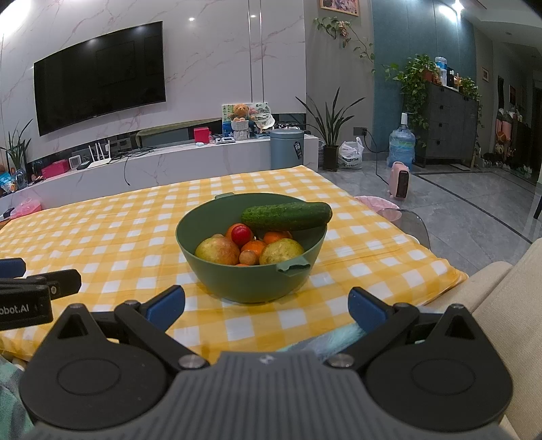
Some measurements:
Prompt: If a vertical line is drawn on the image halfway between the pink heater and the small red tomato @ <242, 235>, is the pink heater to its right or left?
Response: right

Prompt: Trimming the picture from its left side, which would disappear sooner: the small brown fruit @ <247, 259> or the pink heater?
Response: the small brown fruit

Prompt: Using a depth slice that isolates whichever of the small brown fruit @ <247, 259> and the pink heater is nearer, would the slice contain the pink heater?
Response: no

